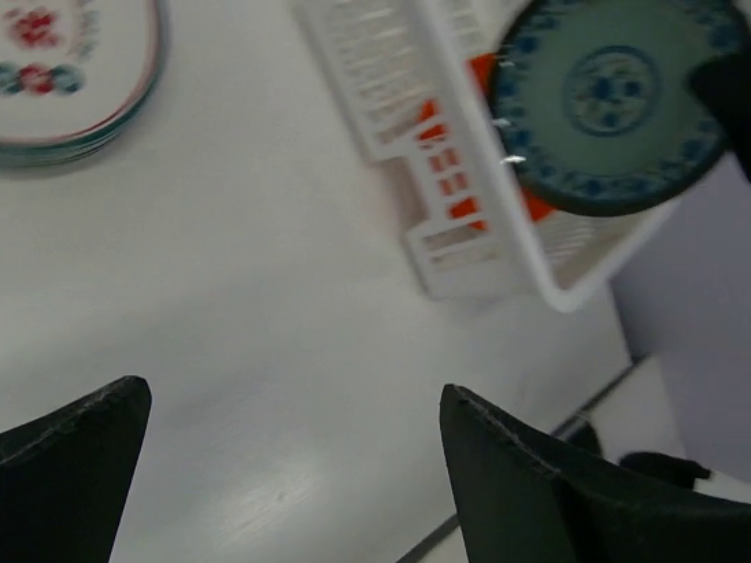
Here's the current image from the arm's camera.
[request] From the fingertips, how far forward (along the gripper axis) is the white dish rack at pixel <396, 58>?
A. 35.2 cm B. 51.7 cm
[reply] A
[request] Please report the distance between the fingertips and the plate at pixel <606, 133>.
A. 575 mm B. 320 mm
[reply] B
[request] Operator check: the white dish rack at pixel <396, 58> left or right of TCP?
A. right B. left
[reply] A
